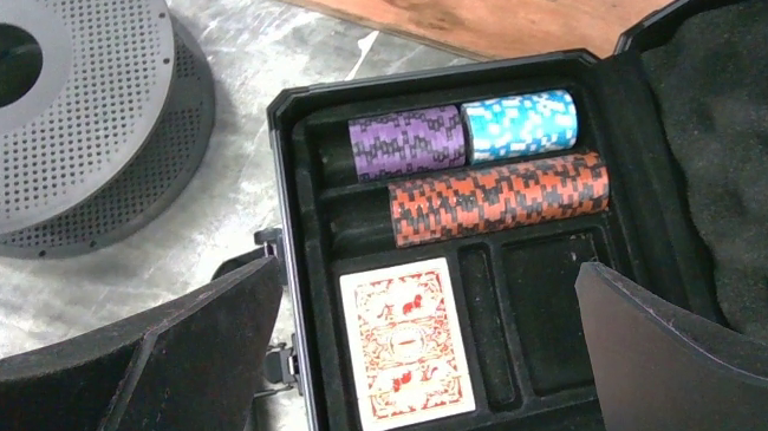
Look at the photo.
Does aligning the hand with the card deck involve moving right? nope
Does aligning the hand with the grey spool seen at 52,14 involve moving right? nope
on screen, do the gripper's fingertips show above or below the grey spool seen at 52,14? below
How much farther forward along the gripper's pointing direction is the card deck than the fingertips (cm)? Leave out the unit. 6.6
